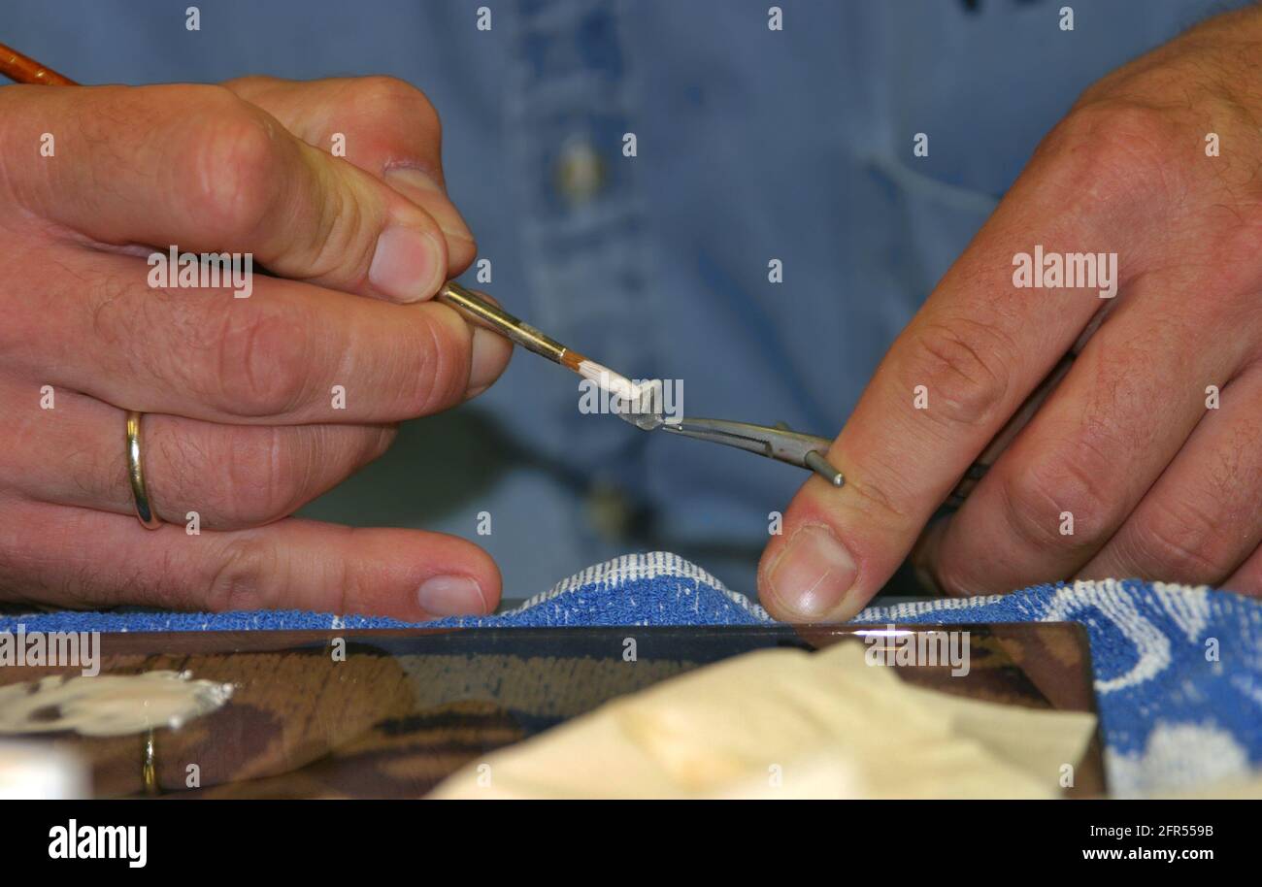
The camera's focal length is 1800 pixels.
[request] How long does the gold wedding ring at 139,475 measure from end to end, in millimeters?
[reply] Approximately 21 millimeters.
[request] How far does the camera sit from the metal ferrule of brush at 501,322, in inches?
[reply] Approximately 13.0 inches.
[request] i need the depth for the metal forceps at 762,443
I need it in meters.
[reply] Approximately 0.323 meters.
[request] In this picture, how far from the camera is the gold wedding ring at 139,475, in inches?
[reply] Approximately 12.7 inches.
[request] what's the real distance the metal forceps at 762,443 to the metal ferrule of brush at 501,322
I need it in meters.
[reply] Approximately 0.053 meters.
